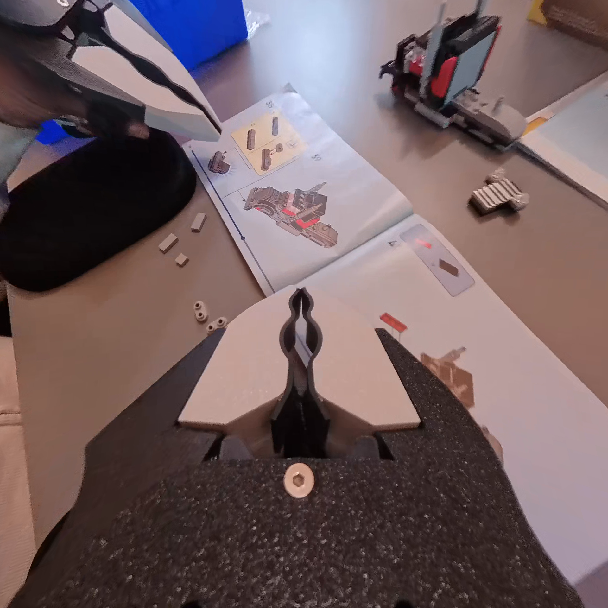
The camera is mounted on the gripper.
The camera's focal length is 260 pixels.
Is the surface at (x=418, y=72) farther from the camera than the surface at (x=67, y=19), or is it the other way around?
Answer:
the surface at (x=418, y=72)
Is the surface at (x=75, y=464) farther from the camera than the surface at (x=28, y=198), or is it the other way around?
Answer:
the surface at (x=28, y=198)
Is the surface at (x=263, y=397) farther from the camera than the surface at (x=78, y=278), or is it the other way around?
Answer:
the surface at (x=78, y=278)
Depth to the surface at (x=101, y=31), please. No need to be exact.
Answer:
~17 cm
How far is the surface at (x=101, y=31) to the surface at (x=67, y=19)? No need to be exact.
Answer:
~2 cm
